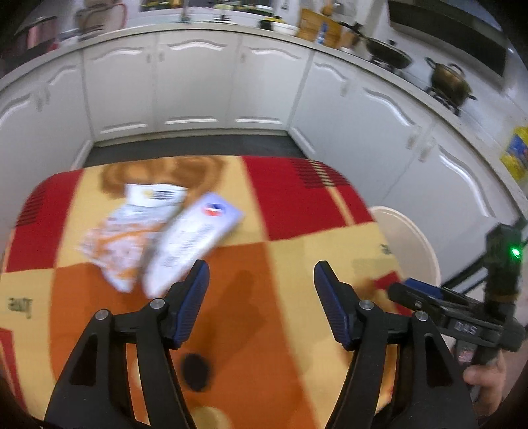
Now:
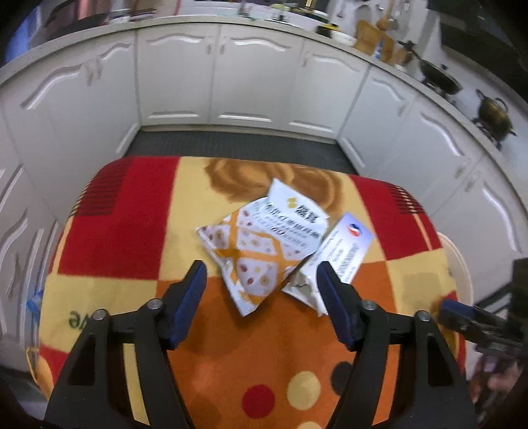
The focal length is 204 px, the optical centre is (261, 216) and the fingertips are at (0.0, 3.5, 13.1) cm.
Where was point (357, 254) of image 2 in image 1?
[208, 236]
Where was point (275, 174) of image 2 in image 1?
[155, 169]
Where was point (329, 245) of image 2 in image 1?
[174, 227]
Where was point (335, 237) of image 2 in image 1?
[182, 219]
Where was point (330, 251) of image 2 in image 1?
[171, 234]
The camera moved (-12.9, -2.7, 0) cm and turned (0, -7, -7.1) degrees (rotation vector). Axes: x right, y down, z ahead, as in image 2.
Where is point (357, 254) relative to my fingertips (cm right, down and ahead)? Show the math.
In image 1: (208, 236)
Lens distortion: too large to triangulate
Estimated depth ≈ 19.3 cm
Right of the camera ≈ 10.0 cm
Down from the camera ≈ 4.0 cm
Offset = (right, down, depth) − fingertips = (10.0, 4.0, 19.3) − (0.0, 3.5, 13.1) = (10.0, 0.5, 6.2) cm
Between the fingers? no
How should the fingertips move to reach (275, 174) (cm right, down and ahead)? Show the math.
In image 1: (155, 169)
Lens distortion: too large to triangulate
Estimated depth ≈ 27.5 cm
Right of the camera = (x − centre x) × depth ÷ focal length = (275 − 261) × 27.5 ÷ 204 = 1.9 cm
Down from the camera = (y − centre y) × depth ÷ focal length = (174 − 216) × 27.5 ÷ 204 = -5.7 cm
Offset = (right, down, depth) − fingertips = (1.9, -5.7, 27.5) − (0.0, 3.5, 13.1) = (1.9, -9.2, 14.4) cm
Between the fingers? no
